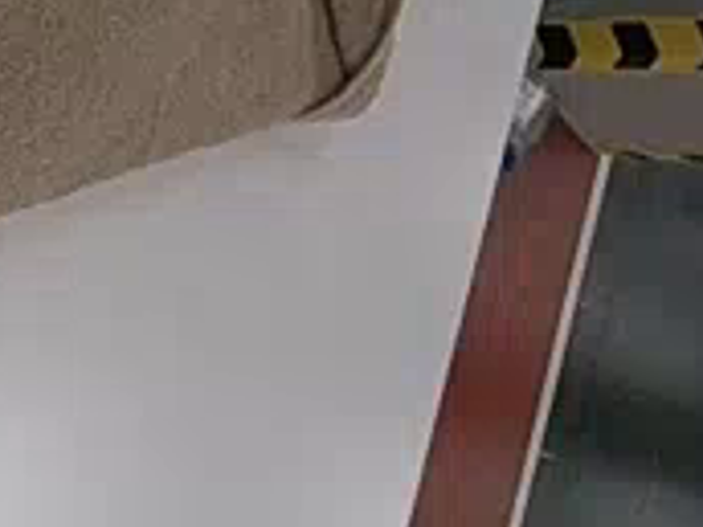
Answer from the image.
what is distance of point (561, 87) to the camera
A) 1193.9cm B) 716.7cm C) 258.3cm D) 430.3cm
Answer: C)
nearer the camera? point (692, 394) or point (488, 173)
A) point (692, 394) B) point (488, 173)
Answer: B)
In this picture, how far from the camera is point (455, 124)?
A) 106.3cm B) 53.6cm C) 27.0cm D) 210.9cm
Answer: B)
Would point (145, 161) be farther from the viewpoint than point (423, 365)?
A) No B) Yes
Answer: A)
Compute the depth of point (611, 104) in camera coordinates.
A) 577.2cm B) 119.6cm C) 1268.0cm D) 262.8cm
Answer: D)
